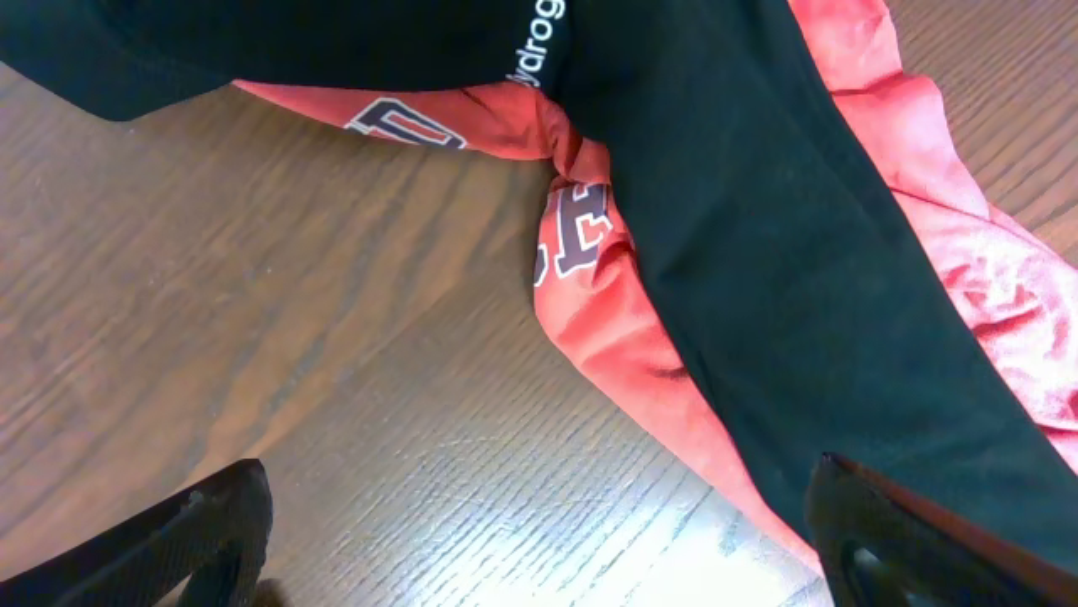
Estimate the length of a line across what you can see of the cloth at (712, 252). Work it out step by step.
Real size ≈ 21.1 cm
Opposite edges: (599, 386), (896, 36)
Apparent size = √((896 - 599)² + (386 - 36)²) = 459 px
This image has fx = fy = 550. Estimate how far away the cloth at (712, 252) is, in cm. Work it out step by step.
Depth = focal length × real size / apparent size = 550 × 21.1 / 459 = 25.3 cm
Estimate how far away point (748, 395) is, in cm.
23.3
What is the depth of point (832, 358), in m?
0.232
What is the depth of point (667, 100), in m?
0.208
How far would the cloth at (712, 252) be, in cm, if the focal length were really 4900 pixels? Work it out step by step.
Depth = focal length × real size / apparent size = 4900 × 21.1 / 459 = 225.3 cm
